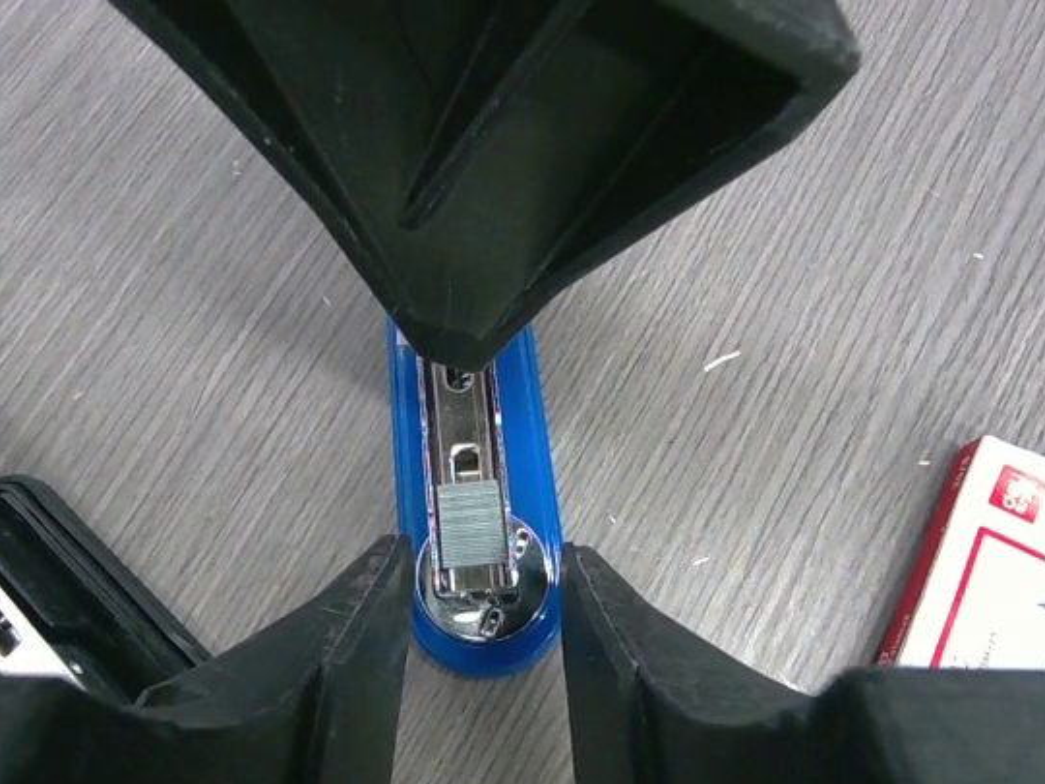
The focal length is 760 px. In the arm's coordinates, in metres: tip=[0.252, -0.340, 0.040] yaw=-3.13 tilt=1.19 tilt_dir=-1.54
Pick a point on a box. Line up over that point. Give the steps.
Box: at (1007, 589)
Where the gripper would land: (482, 553)
Error right in the image ≈ 0.106 m
Error up in the image ≈ -0.006 m
Image right, in the arm's axes = (cos(yaw), sin(yaw)) = (cos(-3.13), sin(-3.13)) = (-1.000, -0.012)
Image up, in the arm's axes = (-sin(yaw), cos(yaw)) = (0.012, -1.000)
Move = error right × image right + error up × image up = 0.106 × (-1.000, -0.012) + (-0.006) × (0.012, -1.000) = (-0.106, 0.005) m
Goal = tip + move = (0.252, -0.340) + (-0.106, 0.005) = (0.146, -0.335) m
Length of the move = √((-0.106)² + 0.005²) = 0.106 m
Lined up before the move (within 0.02 m)? 0.106 ≥ 0.02, so no
